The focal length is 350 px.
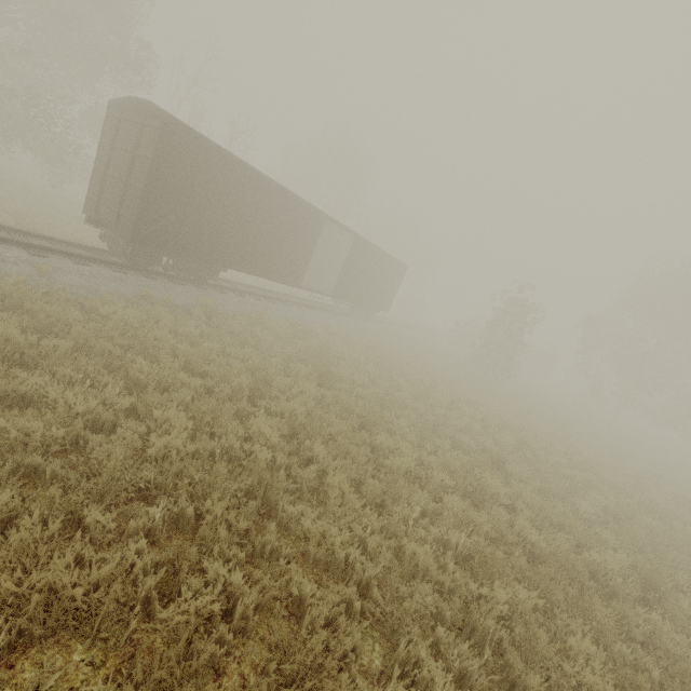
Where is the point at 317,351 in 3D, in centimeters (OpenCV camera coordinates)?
(-95, 21, 1196)

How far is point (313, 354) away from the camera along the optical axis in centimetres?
1195

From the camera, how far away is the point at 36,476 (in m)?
3.94

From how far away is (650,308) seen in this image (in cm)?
2817

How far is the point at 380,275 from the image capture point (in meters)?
22.7

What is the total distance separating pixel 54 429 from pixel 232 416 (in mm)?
2932

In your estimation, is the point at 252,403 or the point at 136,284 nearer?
the point at 252,403

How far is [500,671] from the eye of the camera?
12.5 feet

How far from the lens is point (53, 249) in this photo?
970cm

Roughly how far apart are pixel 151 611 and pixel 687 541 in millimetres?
12938

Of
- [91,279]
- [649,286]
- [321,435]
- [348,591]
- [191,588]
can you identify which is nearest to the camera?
[191,588]

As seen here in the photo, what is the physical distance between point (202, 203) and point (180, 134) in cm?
197

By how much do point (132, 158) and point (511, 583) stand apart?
1337cm

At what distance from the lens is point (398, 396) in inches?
449

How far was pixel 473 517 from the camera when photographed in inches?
243

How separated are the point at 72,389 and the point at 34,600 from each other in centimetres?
338

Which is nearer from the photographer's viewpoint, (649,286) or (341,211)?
(649,286)

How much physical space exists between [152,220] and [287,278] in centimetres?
640

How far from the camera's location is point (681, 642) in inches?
195

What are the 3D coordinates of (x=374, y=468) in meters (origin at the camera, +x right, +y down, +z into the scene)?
(0.58, 2.46, 6.95)

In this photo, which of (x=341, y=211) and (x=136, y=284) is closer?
(x=136, y=284)

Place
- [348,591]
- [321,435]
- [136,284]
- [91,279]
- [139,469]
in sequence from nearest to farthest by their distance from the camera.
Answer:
[348,591] < [139,469] < [321,435] < [91,279] < [136,284]
